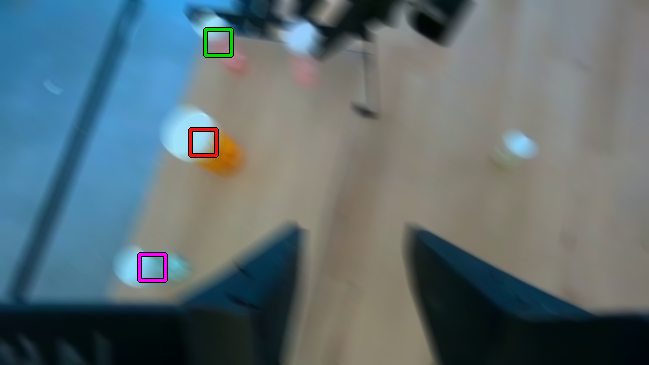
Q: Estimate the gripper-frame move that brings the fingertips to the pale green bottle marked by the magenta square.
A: Left: 16.0 cm; down: 10.5 cm; forward: 14.1 cm.
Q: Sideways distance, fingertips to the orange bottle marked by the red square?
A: Left: 11.8 cm.
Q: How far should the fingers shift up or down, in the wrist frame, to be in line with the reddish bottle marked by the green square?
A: Up: 7.9 cm.
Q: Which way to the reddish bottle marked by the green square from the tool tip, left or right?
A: Left.
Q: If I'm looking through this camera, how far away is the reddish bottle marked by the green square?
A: Approx. 32.8 cm.
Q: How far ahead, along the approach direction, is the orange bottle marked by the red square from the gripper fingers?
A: Approx. 18.2 cm.
